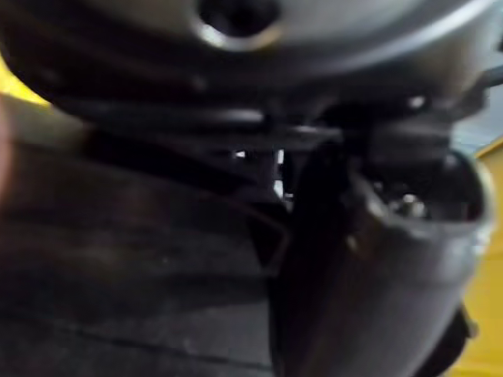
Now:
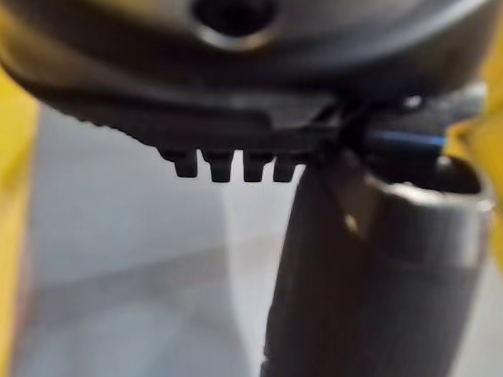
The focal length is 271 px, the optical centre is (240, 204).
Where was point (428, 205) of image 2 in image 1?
moved
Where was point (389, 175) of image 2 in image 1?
on the gripper
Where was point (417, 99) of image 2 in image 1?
on the gripper
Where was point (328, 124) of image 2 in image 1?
on the gripper
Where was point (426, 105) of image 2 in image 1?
on the gripper
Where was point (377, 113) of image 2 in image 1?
on the gripper
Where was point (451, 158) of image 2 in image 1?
on the gripper
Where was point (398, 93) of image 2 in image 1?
on the gripper
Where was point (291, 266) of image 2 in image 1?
on the gripper
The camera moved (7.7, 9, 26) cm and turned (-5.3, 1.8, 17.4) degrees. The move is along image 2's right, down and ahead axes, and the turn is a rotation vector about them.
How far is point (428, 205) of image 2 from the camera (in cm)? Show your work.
Same point in image 1: it moved, so can't triangulate
Estimated depth ≈ 4.1 cm
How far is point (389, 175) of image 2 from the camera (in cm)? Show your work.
Same point in image 1: it moves with the camera, so can't triangulate
Estimated depth ≈ 4.7 cm
